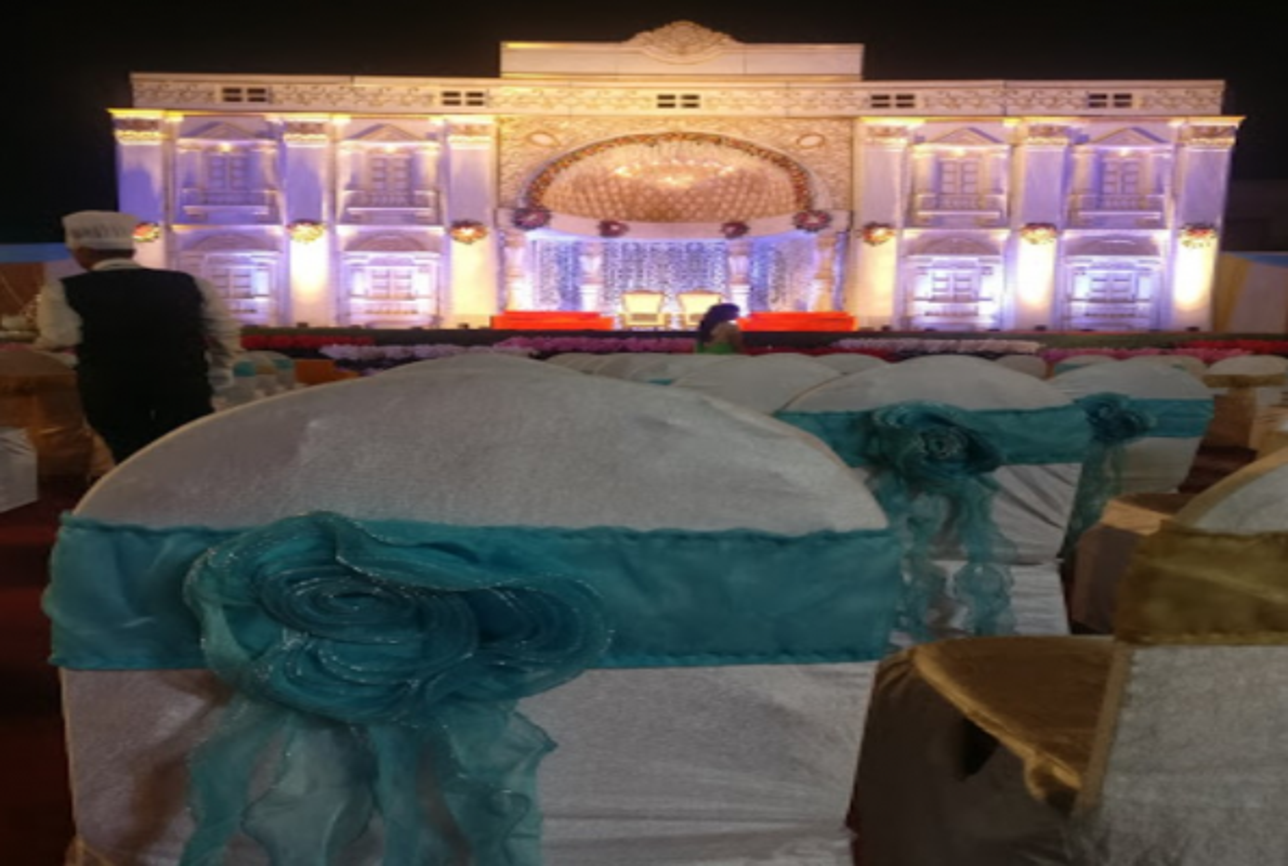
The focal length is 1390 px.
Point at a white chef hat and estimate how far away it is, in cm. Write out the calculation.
Location: (100, 230)
Edge pixels: (63, 228), (133, 230)
Size in pixels = sqrt((133 - 63)^2 + (230 - 228)^2) = 70 px
Actual size ≈ 20.0 cm
Distance from the camera = focal length * actual size / size in pixels = 1390 * 20.0 / 70 = 397.1 cm
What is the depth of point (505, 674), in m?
2.541
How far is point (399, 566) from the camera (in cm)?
251.1
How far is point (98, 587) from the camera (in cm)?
255.5
